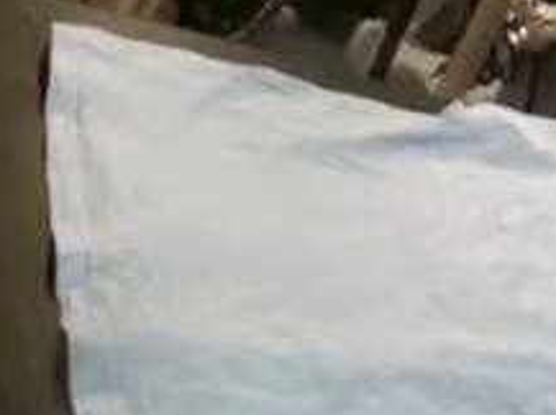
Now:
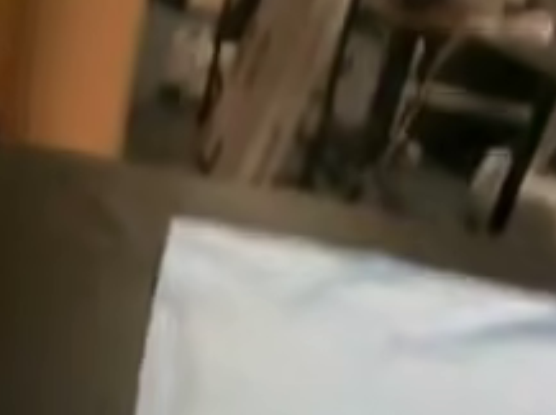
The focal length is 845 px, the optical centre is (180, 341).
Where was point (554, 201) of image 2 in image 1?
[428, 70]
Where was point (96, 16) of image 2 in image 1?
out of view
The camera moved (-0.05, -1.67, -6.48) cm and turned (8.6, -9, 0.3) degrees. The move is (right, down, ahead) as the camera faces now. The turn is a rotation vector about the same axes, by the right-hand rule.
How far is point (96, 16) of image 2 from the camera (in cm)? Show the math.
In image 1: out of view, so can't triangulate
Depth ≈ 161.8 cm
